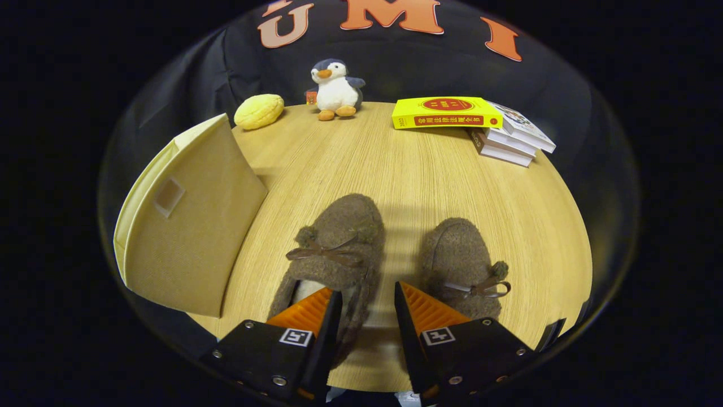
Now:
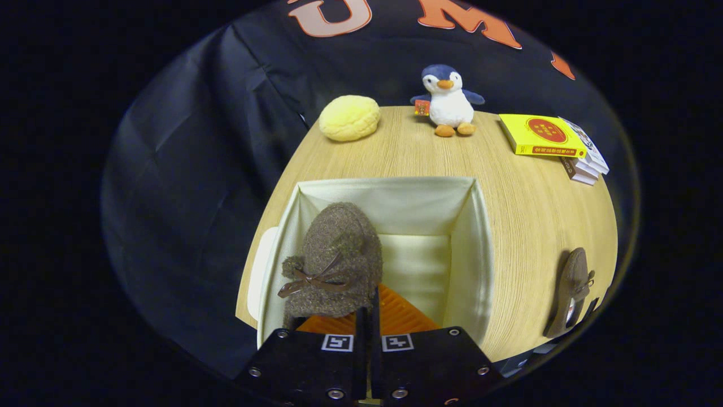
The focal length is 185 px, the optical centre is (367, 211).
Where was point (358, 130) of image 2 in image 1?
[256, 119]
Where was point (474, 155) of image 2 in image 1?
[341, 131]
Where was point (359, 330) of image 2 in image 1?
on the gripper
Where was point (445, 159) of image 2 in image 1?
[309, 136]
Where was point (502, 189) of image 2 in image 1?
[352, 155]
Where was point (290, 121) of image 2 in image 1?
hidden
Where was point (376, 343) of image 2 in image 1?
on the gripper
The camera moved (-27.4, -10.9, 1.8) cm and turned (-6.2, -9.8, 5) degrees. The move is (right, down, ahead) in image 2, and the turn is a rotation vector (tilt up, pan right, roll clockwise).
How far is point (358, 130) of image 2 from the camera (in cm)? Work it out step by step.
In image 1: (256, 119)
Lens distortion: too large to triangulate
Depth by eye: about 42.6 cm
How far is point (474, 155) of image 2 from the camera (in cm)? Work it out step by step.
In image 1: (341, 131)
Lens distortion: too large to triangulate
Depth by eye: about 37.7 cm
